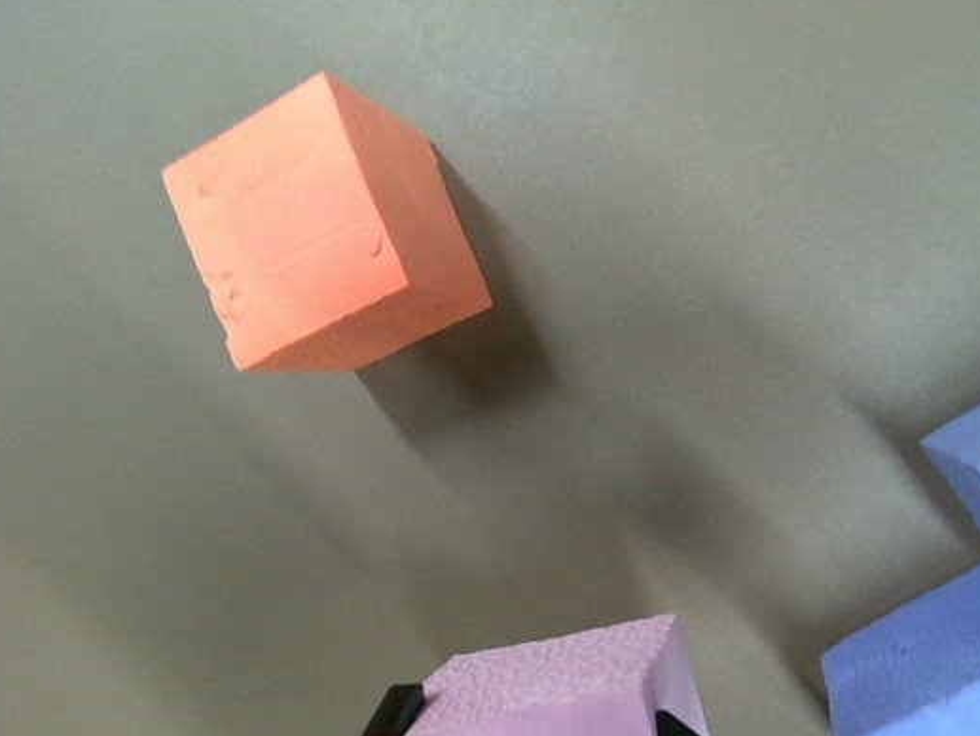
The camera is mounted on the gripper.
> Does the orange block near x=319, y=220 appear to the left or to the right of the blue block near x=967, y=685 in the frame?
left
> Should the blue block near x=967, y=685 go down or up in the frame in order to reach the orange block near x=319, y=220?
up
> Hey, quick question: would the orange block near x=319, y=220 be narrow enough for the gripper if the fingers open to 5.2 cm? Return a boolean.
false
